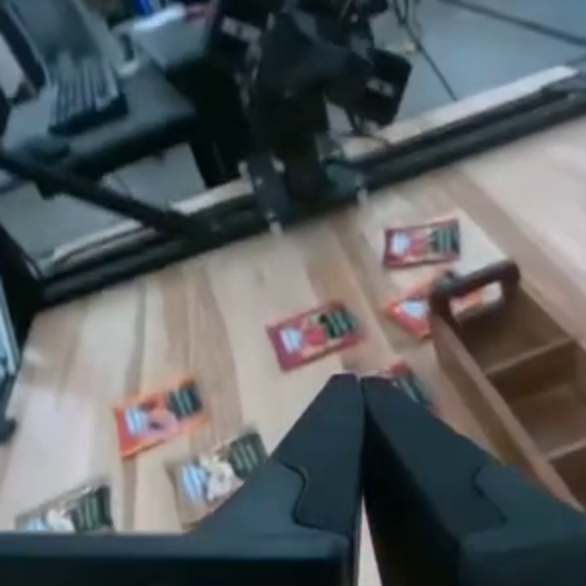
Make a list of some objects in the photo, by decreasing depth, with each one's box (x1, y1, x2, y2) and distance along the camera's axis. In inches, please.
1. black keyboard: [48, 56, 128, 136]; 49.5 in
2. red snack packet: [382, 218, 462, 268]; 25.3 in
3. red snack packet: [268, 302, 360, 372]; 22.9 in
4. red snack packet: [382, 272, 486, 340]; 22.1 in
5. red snack packet: [114, 378, 204, 458]; 21.6 in

